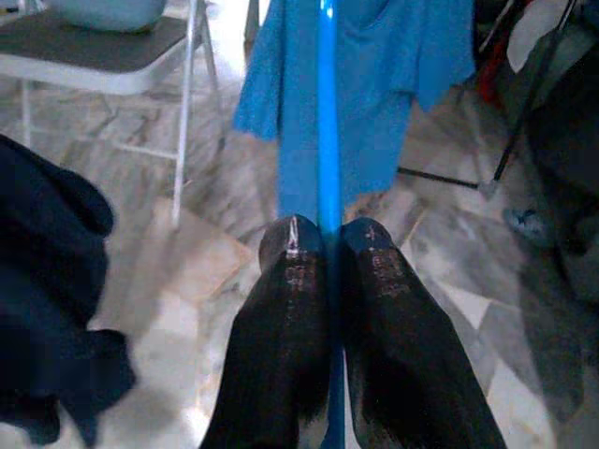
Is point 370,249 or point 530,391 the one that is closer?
point 370,249

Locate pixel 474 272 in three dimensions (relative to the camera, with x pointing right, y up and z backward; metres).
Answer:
(0.439, -0.130, -0.953)

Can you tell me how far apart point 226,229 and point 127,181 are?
1.059 feet

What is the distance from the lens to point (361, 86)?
0.588 metres

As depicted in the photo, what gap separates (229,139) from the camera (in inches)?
48.09

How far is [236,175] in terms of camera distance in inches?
43.95

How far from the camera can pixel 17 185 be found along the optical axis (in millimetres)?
260

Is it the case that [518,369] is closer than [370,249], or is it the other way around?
[370,249]

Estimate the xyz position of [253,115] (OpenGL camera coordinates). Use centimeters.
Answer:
(-6.7, 15.3, -55.0)

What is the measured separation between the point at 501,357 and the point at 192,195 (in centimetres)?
84.9

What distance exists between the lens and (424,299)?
6.5 centimetres

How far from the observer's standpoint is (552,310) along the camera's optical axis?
901mm

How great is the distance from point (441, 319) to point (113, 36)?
0.943 m

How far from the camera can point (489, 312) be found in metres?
0.885

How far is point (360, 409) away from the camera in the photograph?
65 millimetres

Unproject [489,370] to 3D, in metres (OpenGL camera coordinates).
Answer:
(0.402, -0.318, -0.802)

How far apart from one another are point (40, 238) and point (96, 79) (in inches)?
21.29

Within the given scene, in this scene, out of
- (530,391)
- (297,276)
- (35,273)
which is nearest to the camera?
(297,276)

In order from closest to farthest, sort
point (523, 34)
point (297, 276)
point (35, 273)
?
point (297, 276) → point (35, 273) → point (523, 34)

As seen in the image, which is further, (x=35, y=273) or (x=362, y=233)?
(x=35, y=273)

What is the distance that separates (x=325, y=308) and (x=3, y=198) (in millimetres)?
283

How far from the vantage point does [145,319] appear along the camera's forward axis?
0.812 m

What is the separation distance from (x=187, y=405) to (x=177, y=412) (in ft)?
0.069
